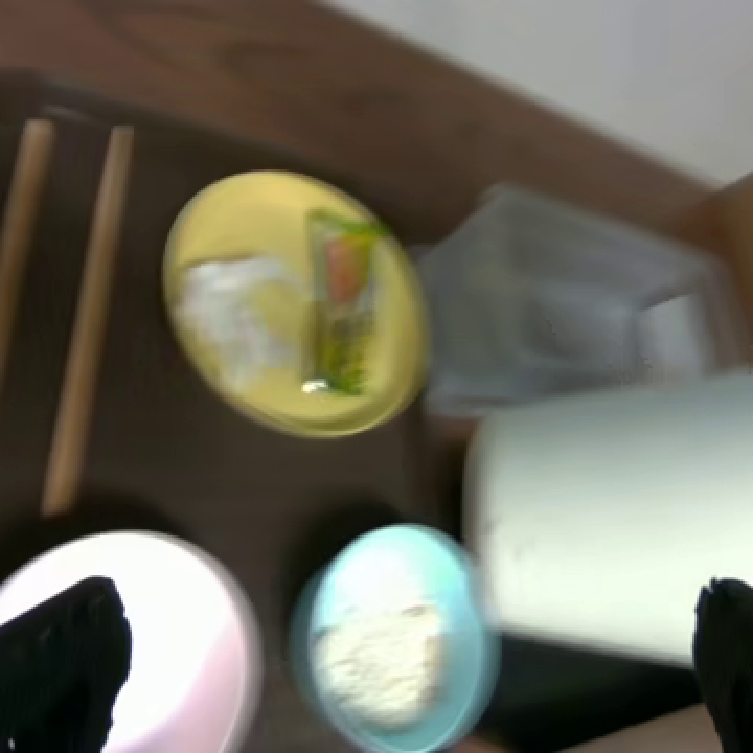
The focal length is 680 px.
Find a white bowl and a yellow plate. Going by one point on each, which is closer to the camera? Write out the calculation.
White bowl: pixel (185, 701), depth ~ 32.8 cm
Yellow plate: pixel (245, 218), depth ~ 45.1 cm
Comparison: 32.8 < 45.1
Closer: white bowl
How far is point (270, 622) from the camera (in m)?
0.380
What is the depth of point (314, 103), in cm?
54.1
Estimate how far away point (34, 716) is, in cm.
7.8
